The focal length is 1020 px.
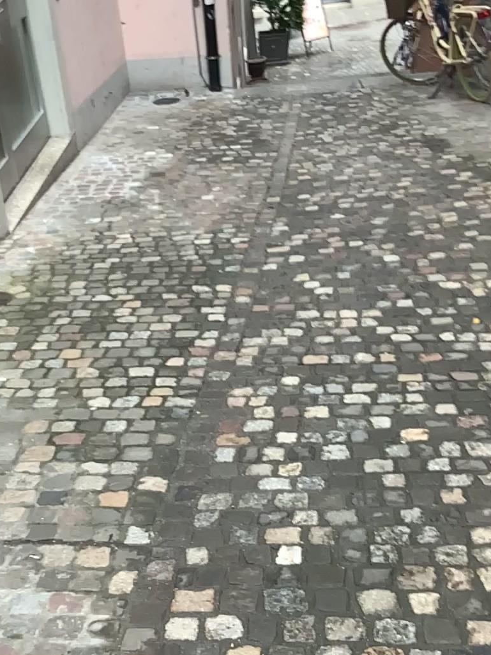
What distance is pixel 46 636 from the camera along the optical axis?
2.42 m

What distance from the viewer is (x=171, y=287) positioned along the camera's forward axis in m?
4.82

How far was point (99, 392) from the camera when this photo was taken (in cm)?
372

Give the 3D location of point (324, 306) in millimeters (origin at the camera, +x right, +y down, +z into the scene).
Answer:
(342, -90, 4451)

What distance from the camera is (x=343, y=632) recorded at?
7.88 ft

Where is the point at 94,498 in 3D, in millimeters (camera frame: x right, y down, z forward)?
(-450, 509, 3029)

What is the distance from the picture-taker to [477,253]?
501 cm

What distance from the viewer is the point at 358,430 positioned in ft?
11.1

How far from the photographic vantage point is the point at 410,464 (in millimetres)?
3147

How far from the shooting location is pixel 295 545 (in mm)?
2762

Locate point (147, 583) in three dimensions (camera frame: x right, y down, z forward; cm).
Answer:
(-25, 67, 262)

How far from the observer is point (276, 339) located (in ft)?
13.6
